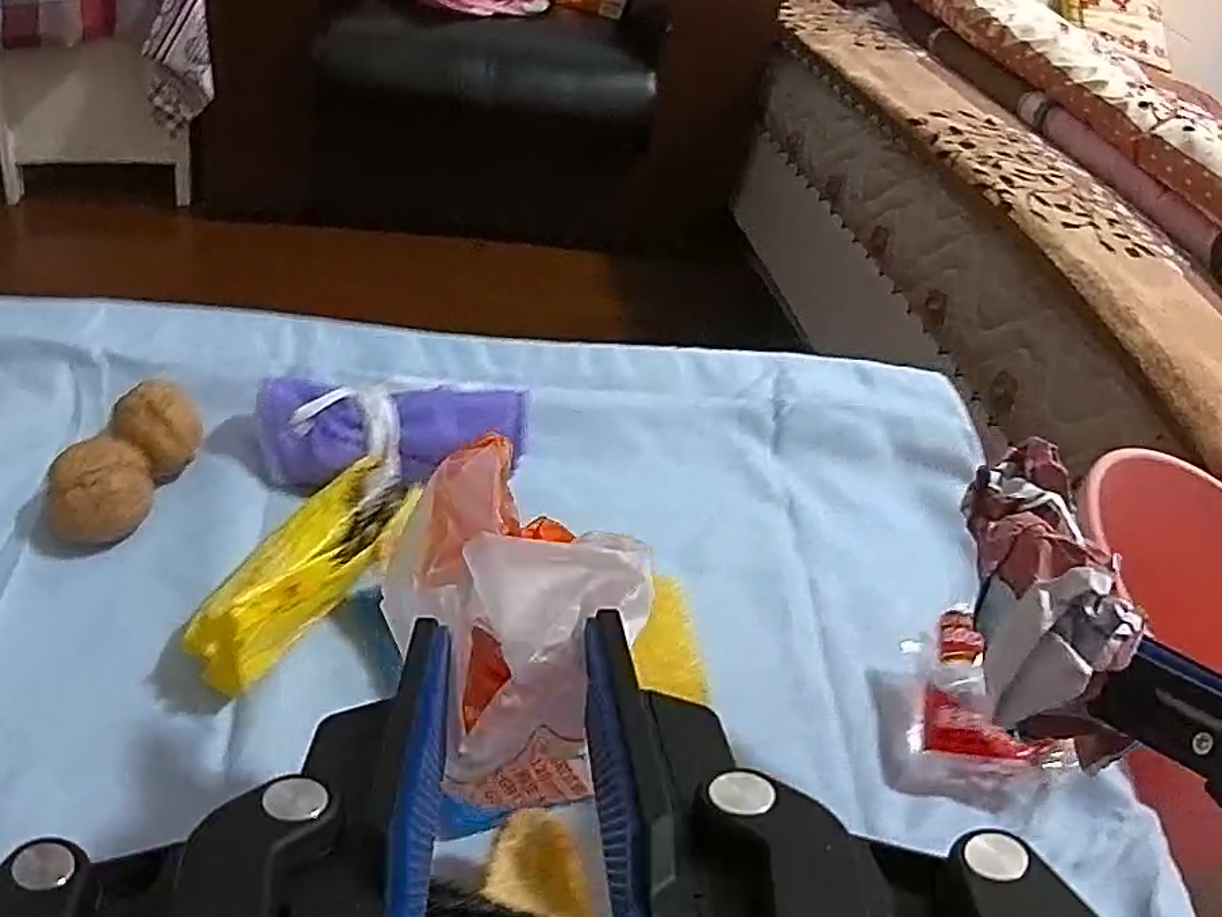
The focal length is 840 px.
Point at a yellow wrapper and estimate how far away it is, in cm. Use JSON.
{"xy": [298, 578], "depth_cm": 23.4}
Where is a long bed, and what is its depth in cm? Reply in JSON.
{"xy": [1136, 219], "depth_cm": 75.8}
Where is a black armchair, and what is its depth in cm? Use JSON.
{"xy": [483, 73], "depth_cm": 121.9}
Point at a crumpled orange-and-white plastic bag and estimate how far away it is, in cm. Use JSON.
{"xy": [527, 639], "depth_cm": 13.3}
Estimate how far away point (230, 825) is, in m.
0.07
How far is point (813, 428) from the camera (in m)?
0.36
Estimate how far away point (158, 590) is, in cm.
25.7
